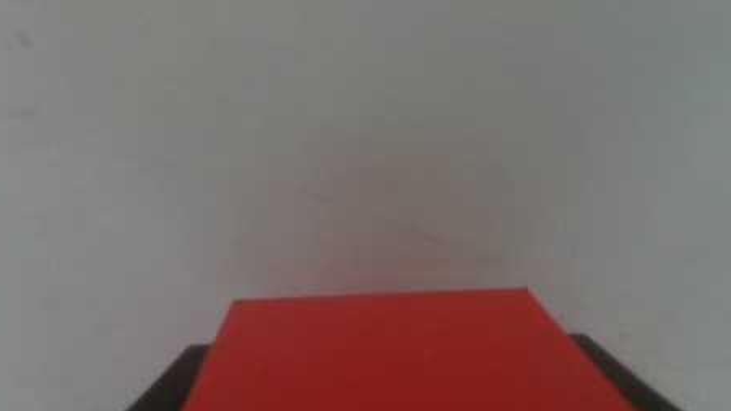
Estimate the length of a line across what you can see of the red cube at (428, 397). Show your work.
True span ≈ 5.5 cm
Edges: (189, 397), (621, 397)
Span in pixels = 621 − 189 = 432 px
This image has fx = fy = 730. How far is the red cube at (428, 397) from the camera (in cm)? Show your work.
Depth = focal length × true span / span in pixels = 730 × 5.5 / 432 = 9.3 cm
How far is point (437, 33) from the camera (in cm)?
14.2
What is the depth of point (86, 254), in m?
0.14
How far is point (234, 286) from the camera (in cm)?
14.2
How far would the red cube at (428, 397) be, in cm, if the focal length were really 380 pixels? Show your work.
Depth = focal length × true span / span in pixels = 380 × 5.5 / 432 = 4.8 cm
